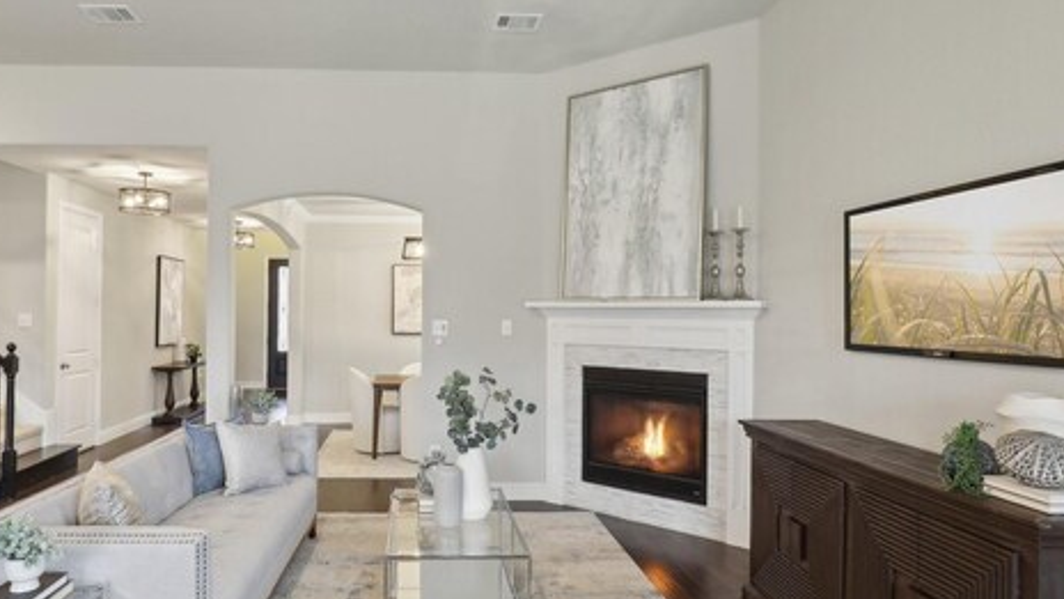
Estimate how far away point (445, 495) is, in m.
3.332
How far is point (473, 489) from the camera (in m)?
3.402
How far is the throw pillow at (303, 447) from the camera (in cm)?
426.6
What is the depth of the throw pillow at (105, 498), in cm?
272.3
